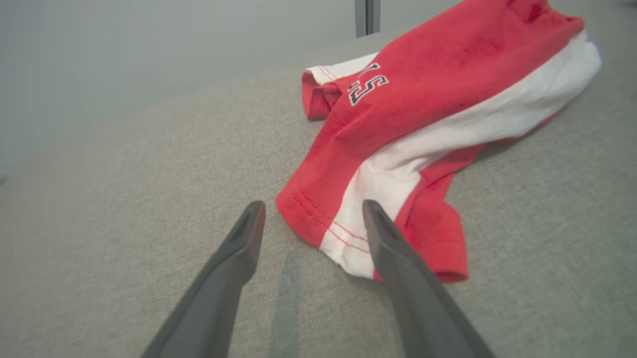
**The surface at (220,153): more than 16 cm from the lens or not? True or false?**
true

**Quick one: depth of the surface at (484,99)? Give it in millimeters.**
Around 128 mm.

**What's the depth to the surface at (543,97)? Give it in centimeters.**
About 13.4 cm from the camera.

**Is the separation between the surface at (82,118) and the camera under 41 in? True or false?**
true

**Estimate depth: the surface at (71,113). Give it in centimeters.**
49.9 cm.

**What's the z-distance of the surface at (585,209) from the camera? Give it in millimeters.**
The surface at (585,209) sits about 124 mm away.

